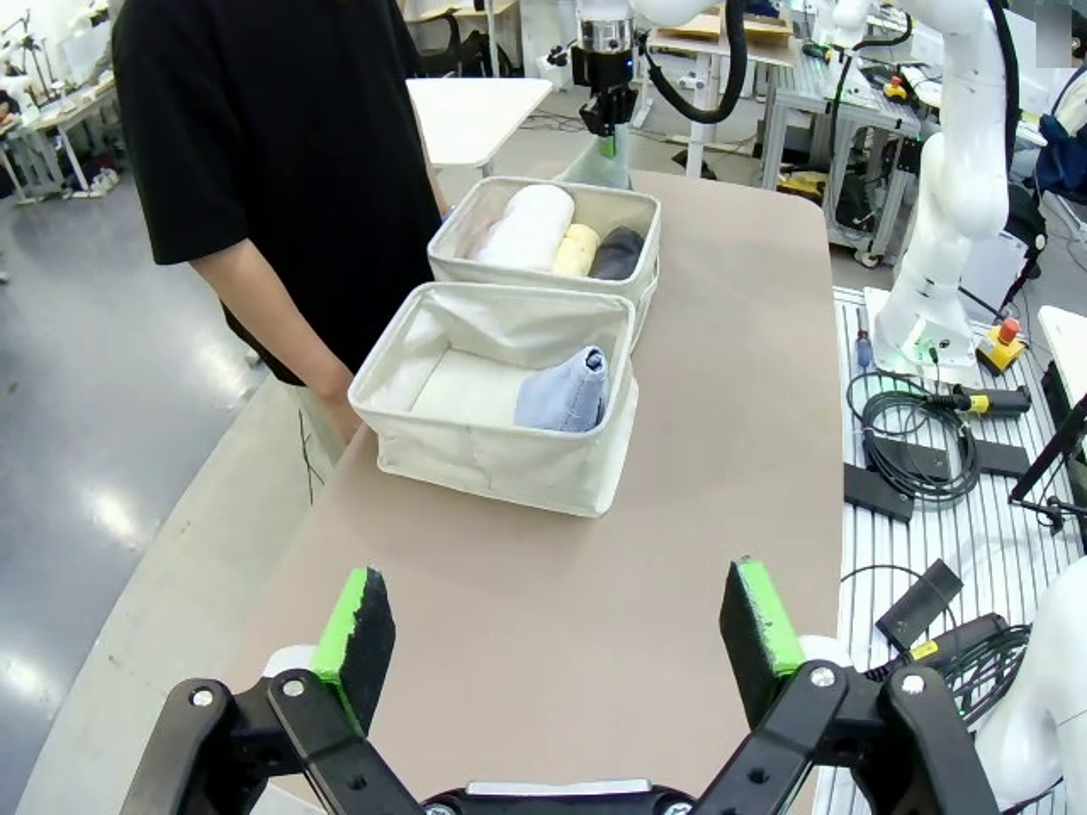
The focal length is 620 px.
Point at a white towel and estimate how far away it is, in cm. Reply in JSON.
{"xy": [522, 241], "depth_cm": 78.2}
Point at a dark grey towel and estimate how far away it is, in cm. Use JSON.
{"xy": [620, 250], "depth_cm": 85.4}
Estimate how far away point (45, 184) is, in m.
3.68
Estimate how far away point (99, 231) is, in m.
3.13
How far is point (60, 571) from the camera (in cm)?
159.3
